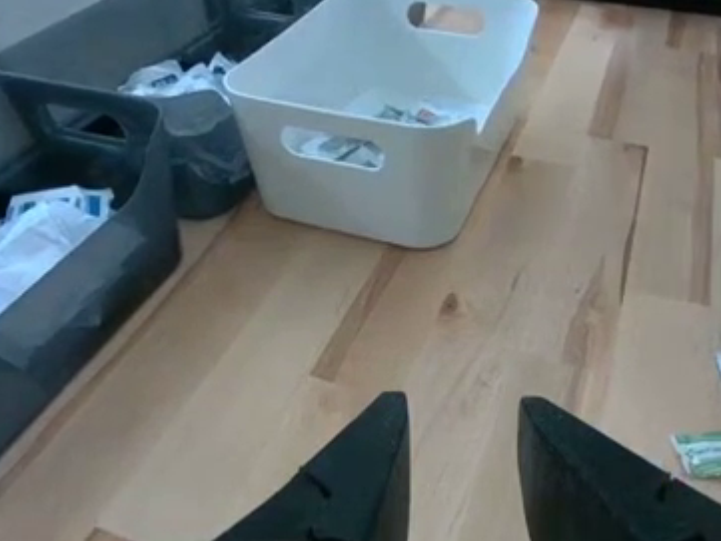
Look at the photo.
What depth does the camera see pixel (340, 96) at? Round it. Reply in plain English.
Answer:
Depth: 0.47m.
Am I right that pixel (264, 76) is closer to the camera than pixel (634, 336), or not?
Answer:
no
Estimate how far from the lens pixel (36, 418) is. Round it. Reply in plain English.
Answer:
Somewhere near 0.30m.
Depth to pixel (380, 304), please. Round it. Reply in plain English.
Answer:
Depth: 0.34m.
Please compute the straight-line distance between pixel (264, 76) and pixel (340, 96). Round it. Reply in plain English.
Answer:
approx 0.10m
